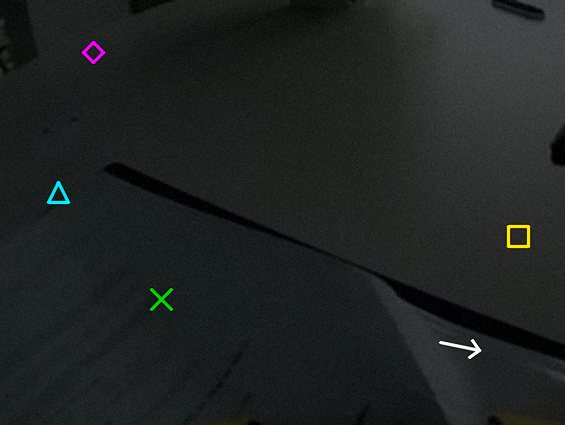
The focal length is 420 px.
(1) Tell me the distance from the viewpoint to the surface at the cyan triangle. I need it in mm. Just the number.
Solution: 280
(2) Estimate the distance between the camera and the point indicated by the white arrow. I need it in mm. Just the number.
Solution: 130
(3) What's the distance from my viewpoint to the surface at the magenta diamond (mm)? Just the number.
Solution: 661
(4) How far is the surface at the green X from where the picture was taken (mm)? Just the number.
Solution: 174
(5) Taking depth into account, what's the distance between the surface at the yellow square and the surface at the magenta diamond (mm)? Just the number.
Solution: 732
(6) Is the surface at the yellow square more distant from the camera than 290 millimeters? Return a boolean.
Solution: False
